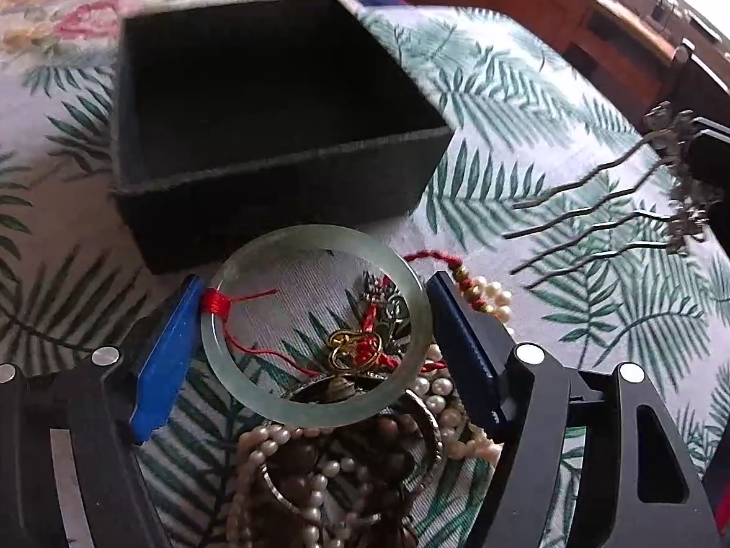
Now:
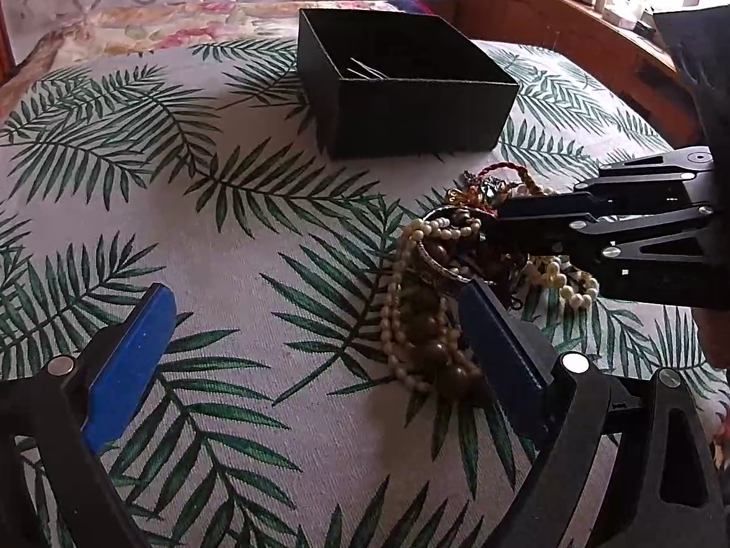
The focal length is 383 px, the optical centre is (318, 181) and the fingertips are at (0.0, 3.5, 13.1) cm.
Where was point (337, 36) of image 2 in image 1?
[181, 64]
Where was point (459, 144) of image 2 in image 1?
[359, 219]
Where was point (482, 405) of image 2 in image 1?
out of view
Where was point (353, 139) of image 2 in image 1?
[178, 255]
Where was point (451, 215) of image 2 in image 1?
[325, 392]
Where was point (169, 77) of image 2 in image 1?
out of view
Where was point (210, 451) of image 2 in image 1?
out of view
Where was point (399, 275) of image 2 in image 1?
[245, 496]
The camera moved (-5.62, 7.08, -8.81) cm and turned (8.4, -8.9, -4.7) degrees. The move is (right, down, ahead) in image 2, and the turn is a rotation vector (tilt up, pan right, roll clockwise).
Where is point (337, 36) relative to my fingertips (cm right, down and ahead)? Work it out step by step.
In image 1: (181, 64)
Lens distortion: too large to triangulate
Depth by eye ≈ 30.0 cm
Right of the camera ≈ 1.6 cm
Down from the camera ≈ -12.0 cm
Offset = (right, down, depth) − fingertips = (1.6, -12.0, 30.0) − (0.0, 3.5, 13.1) = (1.6, -15.5, 16.9) cm
Would the fingertips close on that exact spot? no
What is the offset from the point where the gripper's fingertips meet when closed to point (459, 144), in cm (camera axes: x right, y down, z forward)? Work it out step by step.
In image 1: (359, 219)
Lens distortion: small
With the camera's turn undone = (359, 219) rotated by (-8.4, 8.9, 4.7) degrees = (417, 285)
Parallax in y = 285 − 144 = 141 px
Pixels from centre = 285 − 181 = 104 px
Depth = (focal length × move down − pixels from centre × move ahead) ÷ parallax = (383 × 7.08 − 104 × (-8.81)) ÷ 141 = (2711.64 − (-916.24)) ÷ 141 = 3627.88 ÷ 141 = 25.7 cm
Right of the camera ≈ 10.0 cm
Down from the camera ≈ -2.6 cm
Offset = (right, down, depth) − fingertips = (10.0, -2.6, 25.7) − (0.0, 3.5, 13.1) = (10.0, -6.1, 12.6) cm
Would the fingertips close on that exact spot? no
